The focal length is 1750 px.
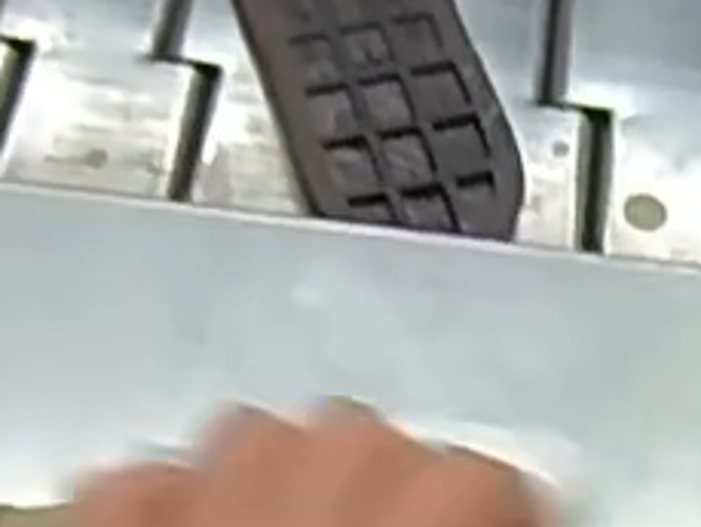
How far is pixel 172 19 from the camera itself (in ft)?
1.96

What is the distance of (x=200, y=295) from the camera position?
484 mm

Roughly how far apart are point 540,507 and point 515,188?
0.20m

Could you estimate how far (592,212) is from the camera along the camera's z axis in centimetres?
55.4

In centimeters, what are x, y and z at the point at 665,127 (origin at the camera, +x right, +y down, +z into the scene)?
(10.2, -4.4, 57.3)

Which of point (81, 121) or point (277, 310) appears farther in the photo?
point (81, 121)

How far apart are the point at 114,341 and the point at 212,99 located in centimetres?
13.2

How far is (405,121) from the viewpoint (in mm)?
559

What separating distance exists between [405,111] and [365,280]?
0.09 meters

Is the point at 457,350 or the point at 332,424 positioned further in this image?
the point at 457,350

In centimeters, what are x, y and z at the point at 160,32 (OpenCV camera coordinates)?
(-6.5, -7.9, 59.4)

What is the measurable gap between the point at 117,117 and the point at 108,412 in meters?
0.14

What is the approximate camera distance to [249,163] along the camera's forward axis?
0.56 metres

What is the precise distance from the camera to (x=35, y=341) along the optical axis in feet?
1.55

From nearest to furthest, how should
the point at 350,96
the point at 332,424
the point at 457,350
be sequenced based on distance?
the point at 332,424, the point at 457,350, the point at 350,96

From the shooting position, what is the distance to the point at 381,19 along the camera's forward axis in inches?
23.00

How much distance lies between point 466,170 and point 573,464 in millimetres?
122

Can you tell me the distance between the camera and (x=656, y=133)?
1.875 feet

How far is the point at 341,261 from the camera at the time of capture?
0.49 meters

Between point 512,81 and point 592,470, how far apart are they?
0.17 metres

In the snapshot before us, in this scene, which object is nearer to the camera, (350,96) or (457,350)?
(457,350)

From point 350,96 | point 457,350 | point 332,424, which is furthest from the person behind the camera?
point 350,96

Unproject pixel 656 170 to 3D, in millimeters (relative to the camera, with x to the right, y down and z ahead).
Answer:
(97, -30, 563)
